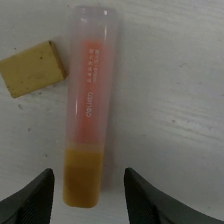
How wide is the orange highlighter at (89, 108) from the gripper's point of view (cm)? 2.3
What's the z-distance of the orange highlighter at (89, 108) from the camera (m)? 0.143
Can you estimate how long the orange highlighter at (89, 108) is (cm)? 11.7
